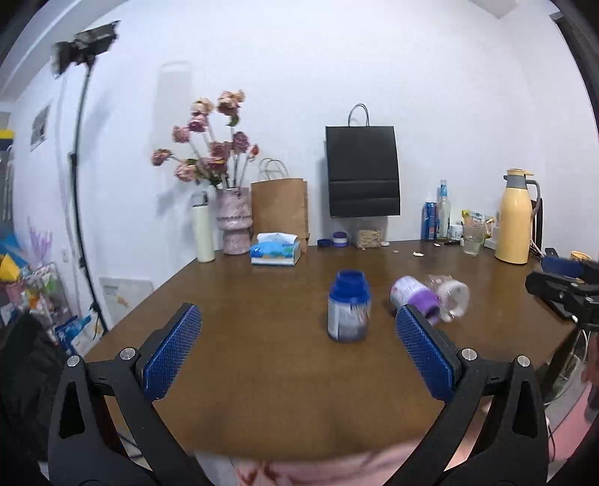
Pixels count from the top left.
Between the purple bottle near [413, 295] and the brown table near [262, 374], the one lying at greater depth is the purple bottle.
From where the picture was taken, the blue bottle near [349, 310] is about 29.7 centimeters away.
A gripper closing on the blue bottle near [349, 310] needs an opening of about 6.1 centimeters.
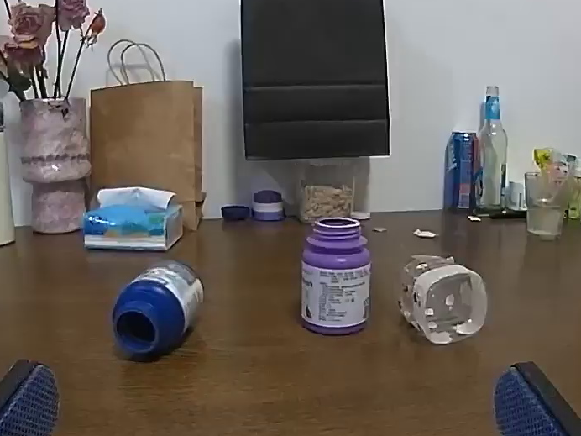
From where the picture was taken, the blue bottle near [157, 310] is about 40.1 centimeters away.
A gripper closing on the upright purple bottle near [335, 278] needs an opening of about 6.2 centimeters.
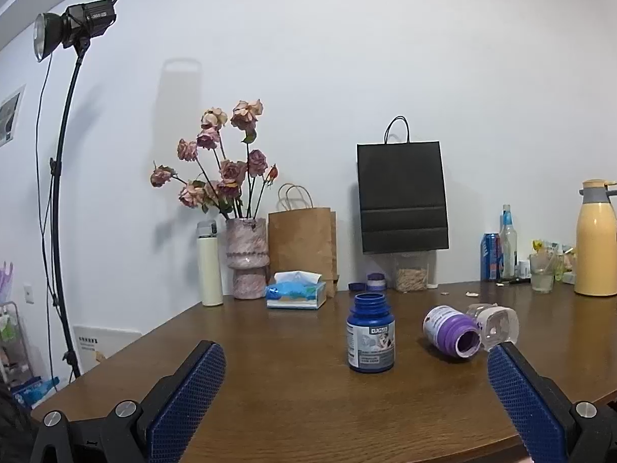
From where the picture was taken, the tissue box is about 73.9 centimeters away.
